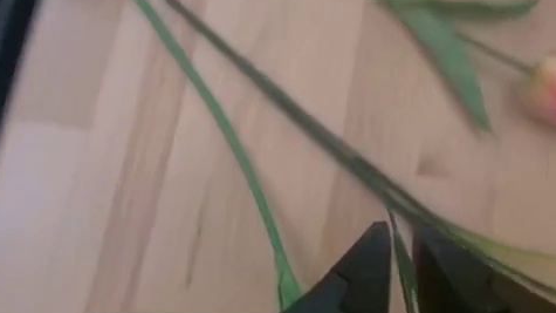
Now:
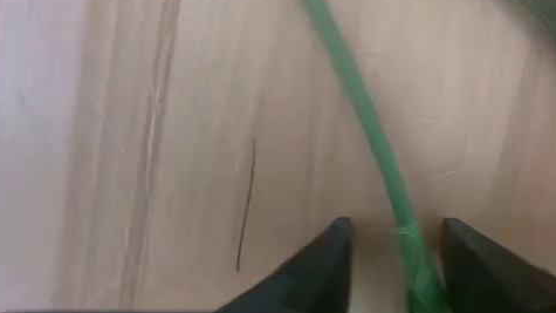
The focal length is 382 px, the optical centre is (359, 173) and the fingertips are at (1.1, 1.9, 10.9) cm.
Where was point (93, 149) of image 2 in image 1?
[123, 218]
